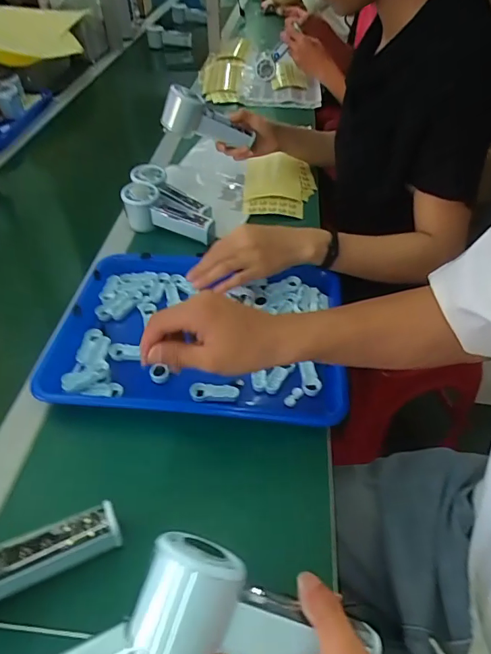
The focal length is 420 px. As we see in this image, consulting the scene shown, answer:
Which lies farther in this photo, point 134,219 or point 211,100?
point 211,100

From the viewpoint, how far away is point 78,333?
1.642ft

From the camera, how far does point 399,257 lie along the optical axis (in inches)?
21.21

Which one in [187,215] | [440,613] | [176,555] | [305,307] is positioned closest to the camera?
[176,555]

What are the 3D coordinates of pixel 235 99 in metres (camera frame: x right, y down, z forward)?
(-0.024, -0.569, 1.061)

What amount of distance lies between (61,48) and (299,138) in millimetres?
682

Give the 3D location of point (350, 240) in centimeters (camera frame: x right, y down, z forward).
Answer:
(13.0, -10.8, 52.8)

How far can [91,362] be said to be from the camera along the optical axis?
0.480 m

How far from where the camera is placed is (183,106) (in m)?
0.617

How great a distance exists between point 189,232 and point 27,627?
49.9cm

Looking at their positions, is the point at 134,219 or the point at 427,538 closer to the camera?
the point at 427,538

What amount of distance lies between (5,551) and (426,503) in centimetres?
40.0

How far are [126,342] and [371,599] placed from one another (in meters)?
0.397

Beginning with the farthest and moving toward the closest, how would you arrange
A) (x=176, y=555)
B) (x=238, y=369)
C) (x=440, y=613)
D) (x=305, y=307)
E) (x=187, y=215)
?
(x=187, y=215) → (x=305, y=307) → (x=440, y=613) → (x=238, y=369) → (x=176, y=555)

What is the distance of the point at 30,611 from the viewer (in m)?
0.327

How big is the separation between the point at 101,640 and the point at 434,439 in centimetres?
115.7

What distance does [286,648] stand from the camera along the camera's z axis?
0.256 meters

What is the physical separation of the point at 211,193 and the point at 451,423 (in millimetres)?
961

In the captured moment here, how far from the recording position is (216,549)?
0.276m

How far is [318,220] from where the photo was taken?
0.734 m

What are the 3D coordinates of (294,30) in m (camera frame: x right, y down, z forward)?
(0.125, -0.759, 1.084)

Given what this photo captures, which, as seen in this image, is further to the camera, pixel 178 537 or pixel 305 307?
pixel 305 307

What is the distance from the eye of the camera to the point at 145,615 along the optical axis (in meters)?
0.247
